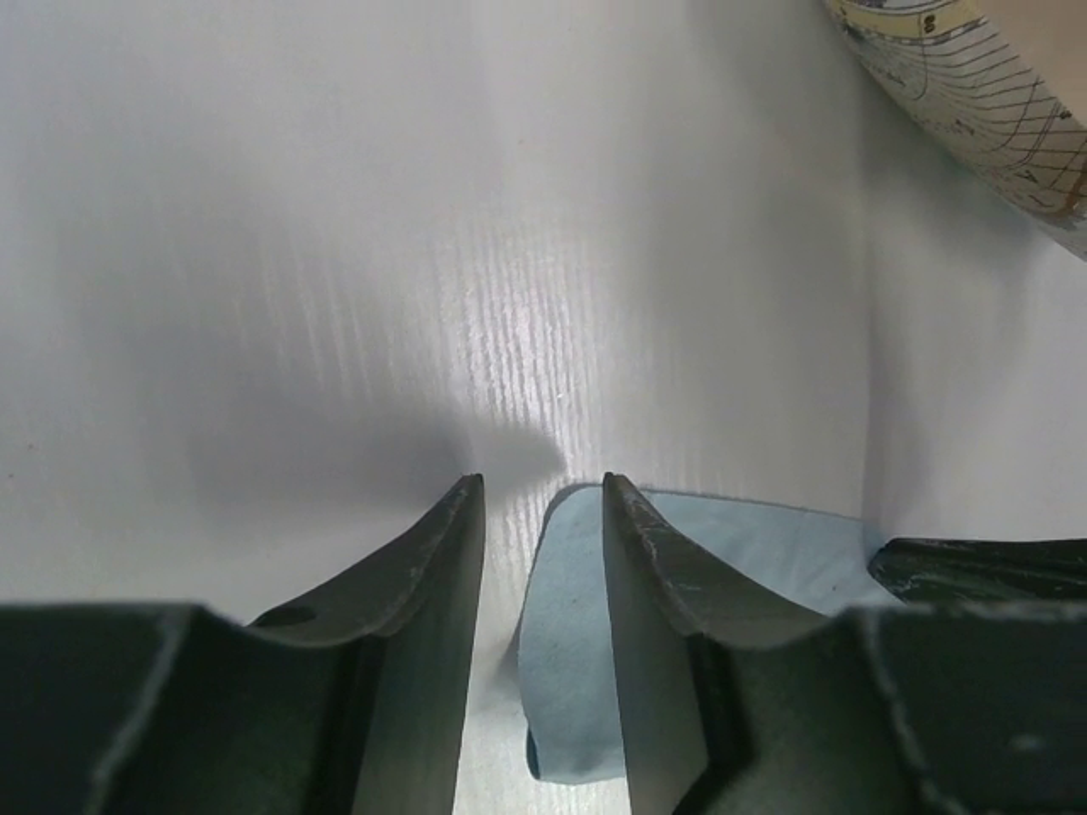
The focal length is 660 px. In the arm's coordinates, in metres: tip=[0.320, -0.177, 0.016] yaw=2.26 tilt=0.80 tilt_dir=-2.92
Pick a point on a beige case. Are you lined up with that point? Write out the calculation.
Beige case: pixel (1004, 85)
Going straight down, the gripper lands at: (526, 480)
Error right in the image ~ 0.082 m
Error up in the image ~ 0.083 m
Image right, in the arm's axes = (cos(yaw), sin(yaw)) = (cos(2.26), sin(2.26)) = (-0.636, 0.772)
Image up, in the arm's axes = (-sin(yaw), cos(yaw)) = (-0.772, -0.636)
Move = error right * image right + error up * image up = 0.082 * (-0.636, 0.772) + 0.083 * (-0.772, -0.636) = (-0.116, 0.011) m
New position = tip + move = (0.320, -0.177) + (-0.116, 0.011) = (0.204, -0.166) m
Length of the move = sqrt((-0.116)**2 + 0.011**2) = 0.117 m
Lined up (within 0.02 m)? 0.117 >= 0.02, so no
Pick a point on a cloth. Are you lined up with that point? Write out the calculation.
Cloth: pixel (569, 654)
Going straight down, the gripper lands at: (526, 480)
Error right in the image ~ 0.012 m
Error up in the image ~ -0.049 m
Image right, in the arm's axes = (cos(yaw), sin(yaw)) = (cos(2.26), sin(2.26)) = (-0.636, 0.772)
Image up, in the arm's axes = (-sin(yaw), cos(yaw)) = (-0.772, -0.636)
Move = error right * image right + error up * image up = 0.012 * (-0.636, 0.772) + (-0.049) * (-0.772, -0.636) = (0.030, 0.040) m
New position = tip + move = (0.320, -0.177) + (0.030, 0.040) = (0.350, -0.137) m
Length of the move = sqrt(0.030**2 + 0.040**2) = 0.050 m
Lined up (within 0.02 m)? 0.050 >= 0.02, so no
